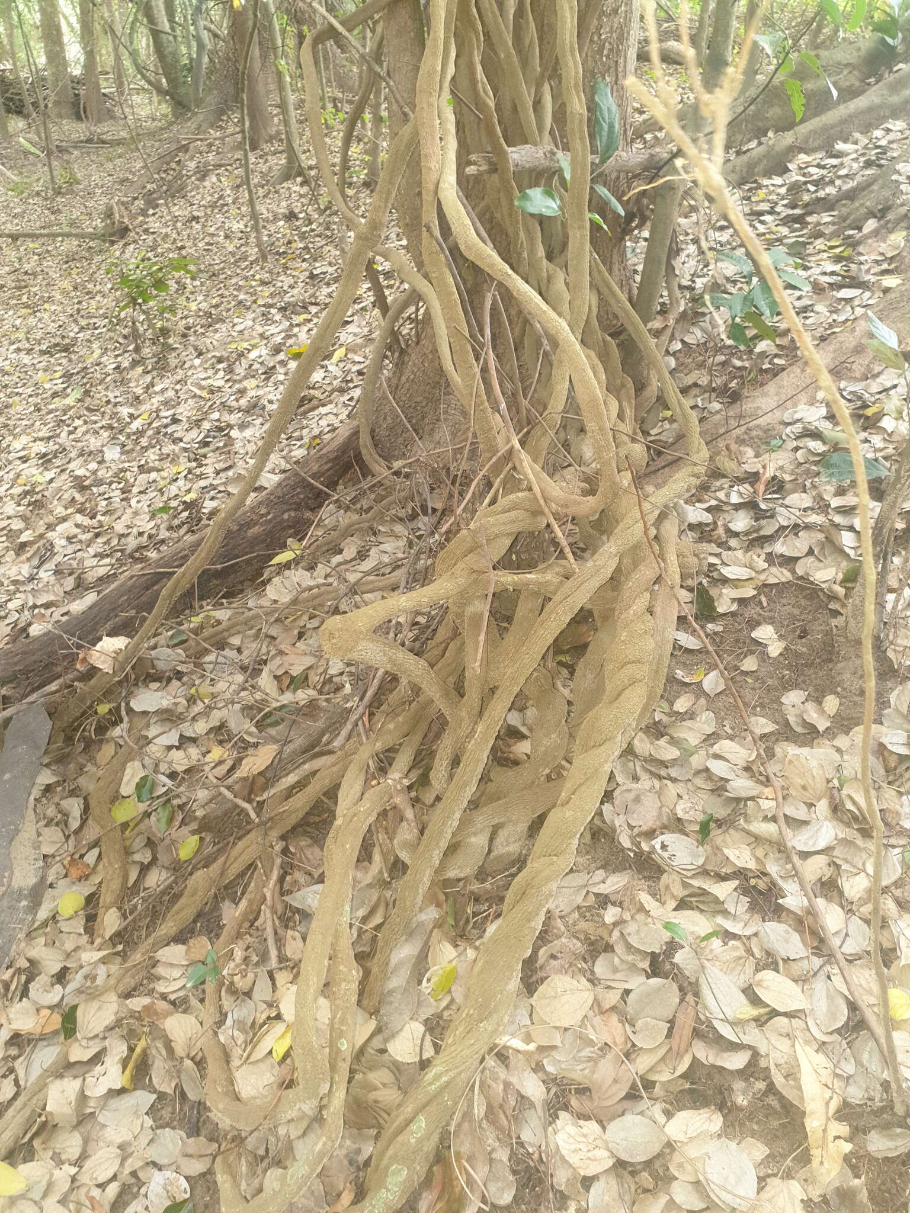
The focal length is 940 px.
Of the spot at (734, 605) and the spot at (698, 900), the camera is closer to the spot at (698, 900).
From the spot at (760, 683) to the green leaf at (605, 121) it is 1.08 m.
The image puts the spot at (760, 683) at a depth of 1.64 m.
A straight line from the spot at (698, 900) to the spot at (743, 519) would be 0.80 m long.
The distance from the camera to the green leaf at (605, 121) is 1.77 m.
